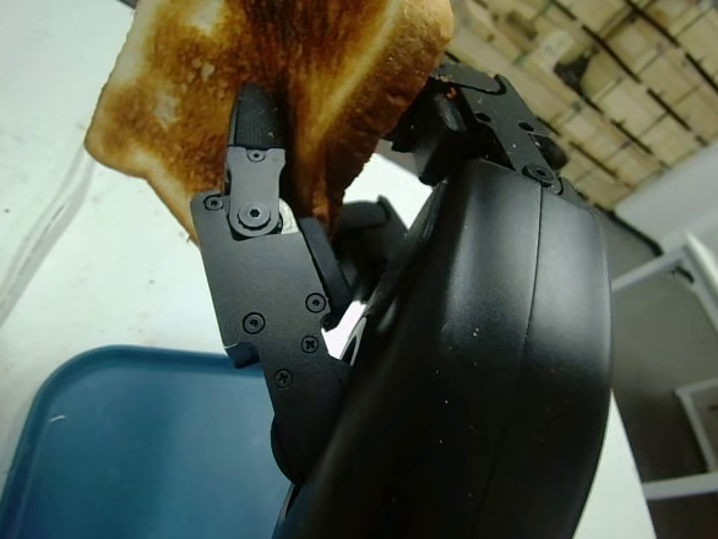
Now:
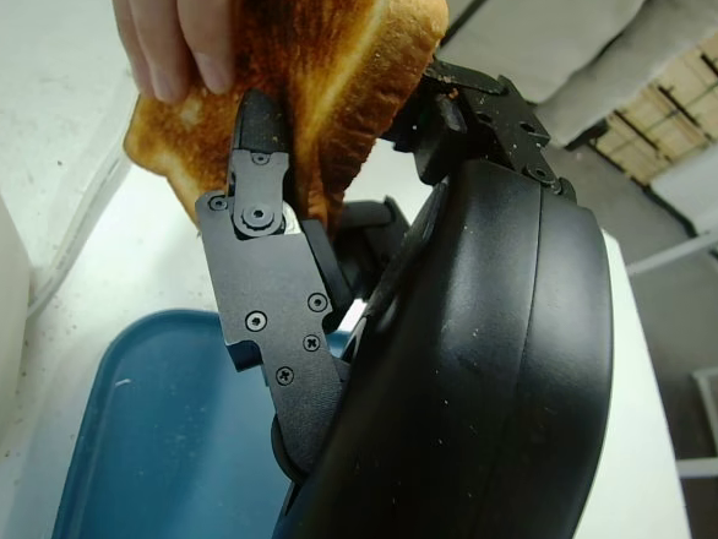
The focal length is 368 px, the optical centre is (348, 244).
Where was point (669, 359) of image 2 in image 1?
[648, 377]
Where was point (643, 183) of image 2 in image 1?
[607, 208]
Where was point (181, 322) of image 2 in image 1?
[120, 358]
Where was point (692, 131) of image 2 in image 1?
[647, 160]
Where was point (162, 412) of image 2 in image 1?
[97, 447]
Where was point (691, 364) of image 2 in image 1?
[672, 381]
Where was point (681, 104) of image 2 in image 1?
[634, 135]
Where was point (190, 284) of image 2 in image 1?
[131, 321]
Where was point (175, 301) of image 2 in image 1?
[115, 338]
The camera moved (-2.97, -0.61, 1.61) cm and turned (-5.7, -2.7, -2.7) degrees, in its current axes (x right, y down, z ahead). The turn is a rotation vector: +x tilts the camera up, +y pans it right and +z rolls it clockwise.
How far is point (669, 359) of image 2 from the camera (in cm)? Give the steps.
In image 1: (648, 377)
Lens distortion: small
With the camera's turn undone = (648, 377) rotated by (5.7, 2.7, 2.7) degrees = (661, 356)
Disparity in x = 661 - 669 = -8 px, too small to triangulate
Depth by eye ≈ 254.4 cm
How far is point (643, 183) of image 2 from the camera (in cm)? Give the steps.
In image 1: (607, 208)
Lens distortion: small
With the camera's turn undone = (607, 208) rotated by (5.7, 2.7, 2.7) degrees = (640, 182)
Disparity in x = 640 - 643 = -3 px, too small to triangulate
Depth by eye ≈ 376.4 cm
